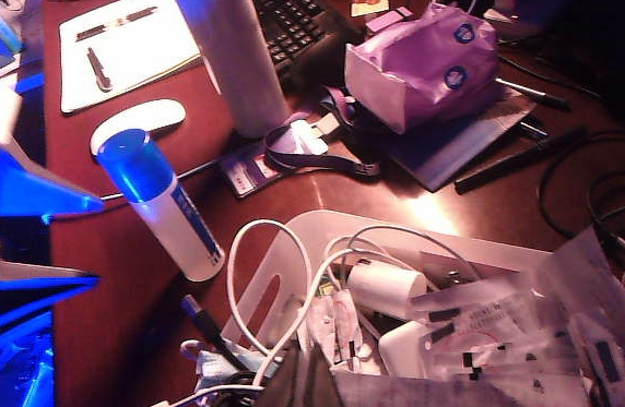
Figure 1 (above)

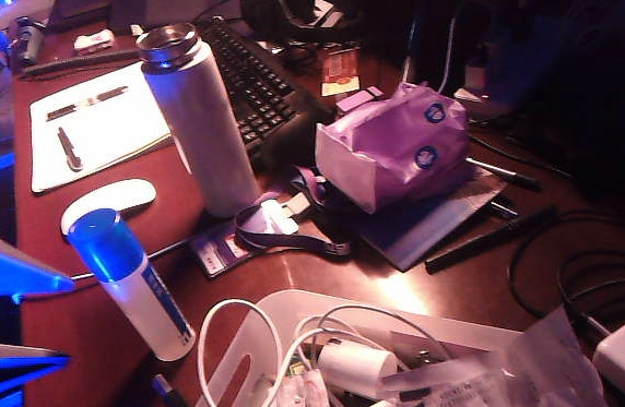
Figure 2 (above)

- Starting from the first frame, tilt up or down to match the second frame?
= up
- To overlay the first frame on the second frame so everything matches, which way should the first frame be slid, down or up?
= down
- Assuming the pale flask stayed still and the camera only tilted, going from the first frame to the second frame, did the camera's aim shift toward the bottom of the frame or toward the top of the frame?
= toward the top of the frame
